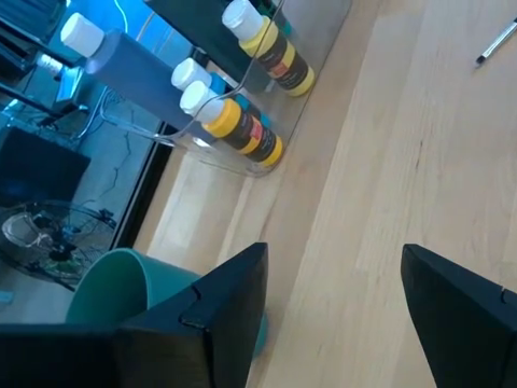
Prompt: To put the teal cup on the opposite side of the bottle seen at (266, 44) in the camera's view, should it be moved left or right?
Response: right

Prompt: Cropping away the lower part of the picture bit by bit, which of the teal cup or the bottle seen at (266, 44) is the last to remain?
Response: the bottle

Prompt: If you pan a magnifier downward starting at the photo's top edge, which of the bottle seen at (266, 44) or the teal cup does it pass over first?
Response: the bottle

Prompt: If the robot pushed the bottle seen at (266, 44) sideways toward the teal cup, would it push to the right or left, as seen by the camera?
Response: left

